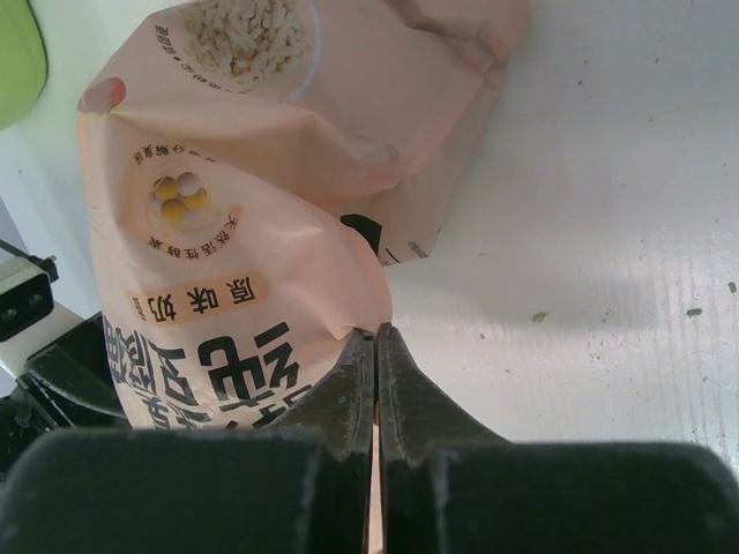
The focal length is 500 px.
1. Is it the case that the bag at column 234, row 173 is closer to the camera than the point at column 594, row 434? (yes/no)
Yes
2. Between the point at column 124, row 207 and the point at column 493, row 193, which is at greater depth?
The point at column 493, row 193
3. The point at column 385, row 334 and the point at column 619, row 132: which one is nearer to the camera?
The point at column 385, row 334
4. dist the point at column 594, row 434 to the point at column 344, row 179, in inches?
6.6 inches
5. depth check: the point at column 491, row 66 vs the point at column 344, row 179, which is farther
The point at column 491, row 66
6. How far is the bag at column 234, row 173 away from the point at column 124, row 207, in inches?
1.2 inches
